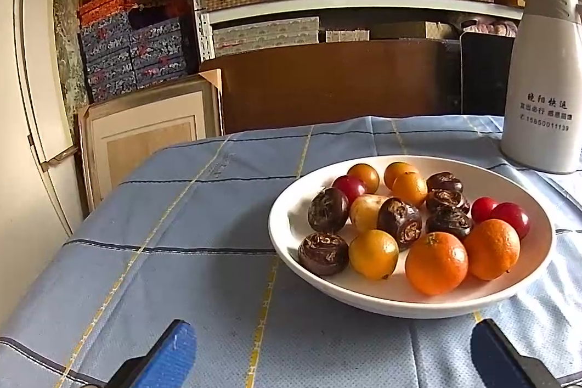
[INFO] estimated width of the orange near 436,265: 43 millimetres
[INFO] greater camera distance (the white plate, the white thermos jug): the white thermos jug
[INFO] the orange near 436,265 range from camera: 213 millimetres
[INFO] point-to-point distance the white plate near 293,213–the orange near 436,265: 153 millimetres
